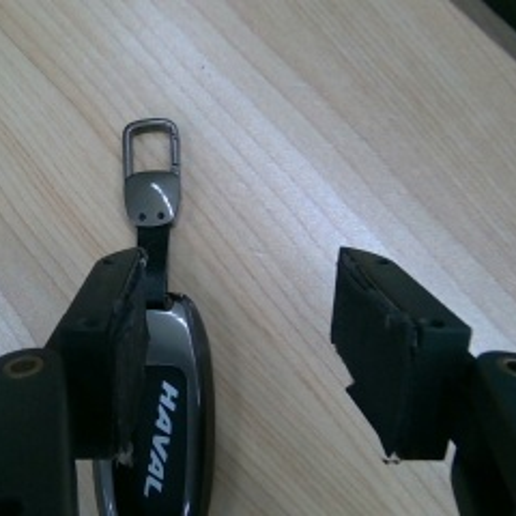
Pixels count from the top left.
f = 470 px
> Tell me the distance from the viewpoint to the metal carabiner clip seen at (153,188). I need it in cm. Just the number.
16.8
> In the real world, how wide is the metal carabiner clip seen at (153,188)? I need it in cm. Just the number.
2.1
